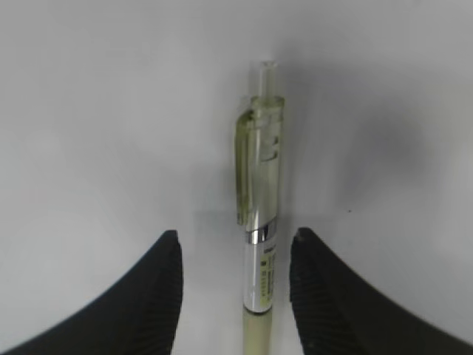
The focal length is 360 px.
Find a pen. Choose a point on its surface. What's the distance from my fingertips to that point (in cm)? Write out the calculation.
Where the fingertips would meet: pixel (234, 239), depth: about 12.1 cm
Pen: pixel (260, 123), depth: about 11.3 cm
Forward = object depth - fingertip depth = 11.3 - 12.1 = -0.8 cm
Right of the fingertips: about 0.8 cm
Down from the fingertips: about -3.8 cm
Straight-line distance = sqrt(forward^2 + right^2 + down^2) = sqrt((-0.8)^2 + 0.8^2 + (-3.8)^2) = 4.0 cm
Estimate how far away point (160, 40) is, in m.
0.118
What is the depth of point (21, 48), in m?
0.124
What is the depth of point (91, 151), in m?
0.136
